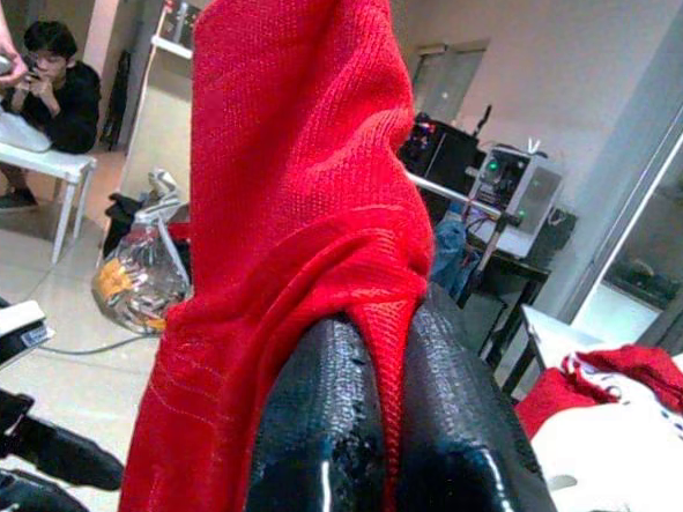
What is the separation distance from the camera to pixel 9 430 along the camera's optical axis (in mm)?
263

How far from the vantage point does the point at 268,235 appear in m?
0.104

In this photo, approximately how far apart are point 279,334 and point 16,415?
27.2 cm

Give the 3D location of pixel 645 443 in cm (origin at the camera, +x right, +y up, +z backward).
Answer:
(36.3, -22.3, -56.1)

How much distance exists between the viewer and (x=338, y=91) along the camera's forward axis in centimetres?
10.2

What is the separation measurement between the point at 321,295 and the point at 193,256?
63 millimetres

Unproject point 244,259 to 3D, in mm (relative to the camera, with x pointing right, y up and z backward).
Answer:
(-24, -1, -114)

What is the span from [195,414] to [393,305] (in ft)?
0.216

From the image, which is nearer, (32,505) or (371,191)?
(371,191)

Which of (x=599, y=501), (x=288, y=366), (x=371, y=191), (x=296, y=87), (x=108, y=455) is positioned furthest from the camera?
(x=599, y=501)

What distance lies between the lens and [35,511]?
0.227 metres

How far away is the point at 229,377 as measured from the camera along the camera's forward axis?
0.097m

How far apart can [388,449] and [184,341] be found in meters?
0.073

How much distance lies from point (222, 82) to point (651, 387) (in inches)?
31.81

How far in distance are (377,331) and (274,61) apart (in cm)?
7.6

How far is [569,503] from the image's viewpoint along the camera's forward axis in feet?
1.396

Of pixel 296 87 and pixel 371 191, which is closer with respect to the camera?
pixel 371 191

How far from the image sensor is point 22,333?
0.861ft

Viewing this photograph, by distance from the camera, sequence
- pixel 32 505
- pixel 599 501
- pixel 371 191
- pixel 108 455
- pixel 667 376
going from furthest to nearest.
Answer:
1. pixel 667 376
2. pixel 599 501
3. pixel 108 455
4. pixel 32 505
5. pixel 371 191

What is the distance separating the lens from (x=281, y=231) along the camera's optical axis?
3.84 inches

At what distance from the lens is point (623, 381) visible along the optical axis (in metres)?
0.723

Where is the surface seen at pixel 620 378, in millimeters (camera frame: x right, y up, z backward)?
(434, -191, -729)
